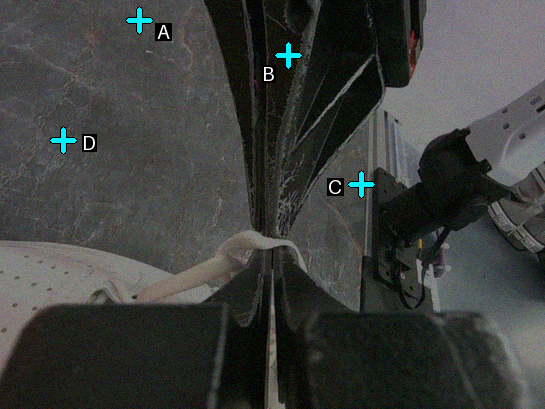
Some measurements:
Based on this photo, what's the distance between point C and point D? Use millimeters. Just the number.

360

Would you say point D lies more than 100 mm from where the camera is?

Yes.

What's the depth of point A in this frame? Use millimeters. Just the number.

385

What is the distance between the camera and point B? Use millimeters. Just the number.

102

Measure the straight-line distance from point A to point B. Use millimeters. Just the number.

369

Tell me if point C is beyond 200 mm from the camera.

Yes.

